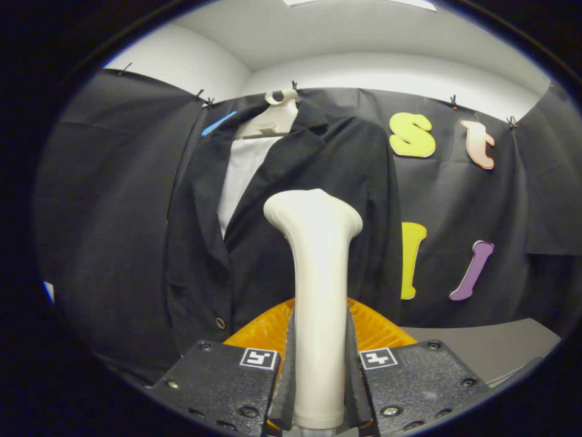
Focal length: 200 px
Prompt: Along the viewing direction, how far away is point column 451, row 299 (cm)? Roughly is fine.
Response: 49

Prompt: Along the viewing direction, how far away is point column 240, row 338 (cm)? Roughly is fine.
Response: 8

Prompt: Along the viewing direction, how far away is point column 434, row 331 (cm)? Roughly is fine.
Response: 29

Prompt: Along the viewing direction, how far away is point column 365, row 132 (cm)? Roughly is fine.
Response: 26

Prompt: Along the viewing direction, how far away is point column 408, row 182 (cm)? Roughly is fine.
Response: 59

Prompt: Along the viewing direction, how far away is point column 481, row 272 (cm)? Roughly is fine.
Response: 44

